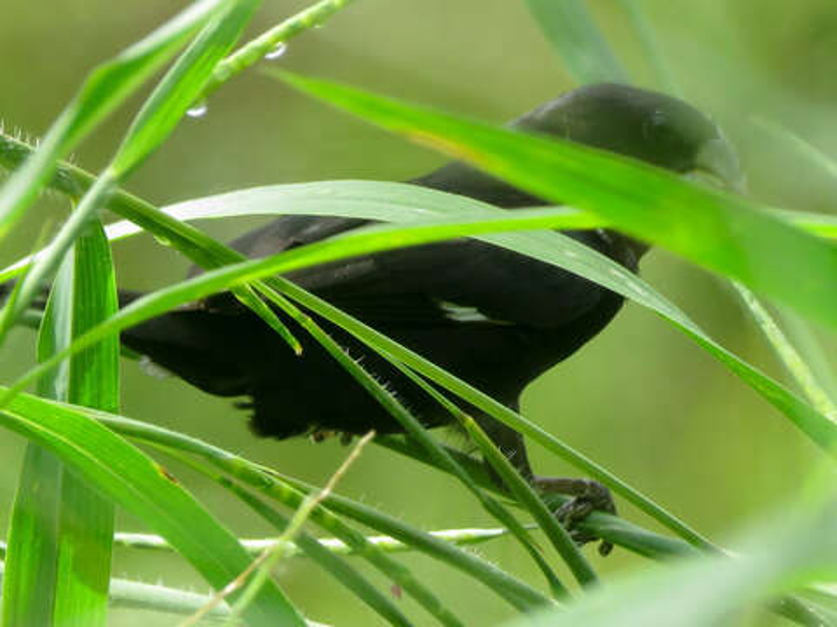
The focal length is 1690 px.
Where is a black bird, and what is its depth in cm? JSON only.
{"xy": [436, 293], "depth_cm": 21.4}
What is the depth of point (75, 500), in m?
0.13
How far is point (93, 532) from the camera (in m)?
0.13
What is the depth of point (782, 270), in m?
0.11
